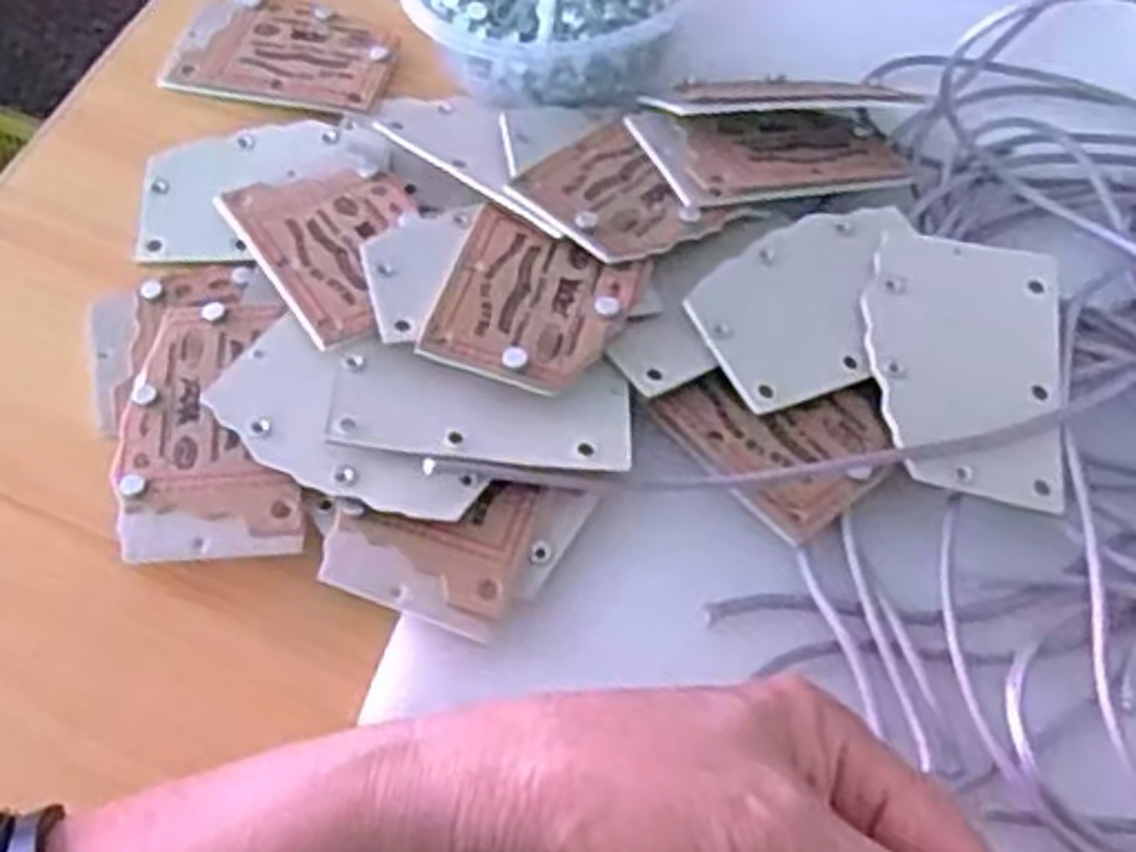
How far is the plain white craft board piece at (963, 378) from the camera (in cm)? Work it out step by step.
Edges: (961, 241), (961, 494)
Real span ≈ 7.3 cm
Span in pixels = 494 - 241 = 253 px
Focal length ≈ 1260 px
Distance = focal length · real span / span in pixels = 1260 · 7.3 / 253 = 36.4 cm
